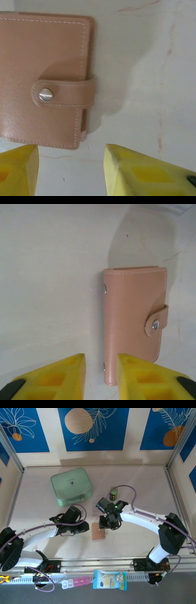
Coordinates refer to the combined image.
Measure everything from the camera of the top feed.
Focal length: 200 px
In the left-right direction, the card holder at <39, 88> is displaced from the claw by 0.023 meters left.
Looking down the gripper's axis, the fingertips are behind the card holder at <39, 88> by 0.058 meters.
